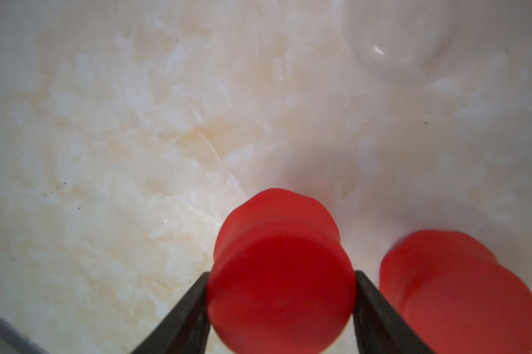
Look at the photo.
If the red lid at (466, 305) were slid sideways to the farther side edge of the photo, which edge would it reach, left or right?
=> Left.
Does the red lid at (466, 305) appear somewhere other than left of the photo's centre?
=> Yes.
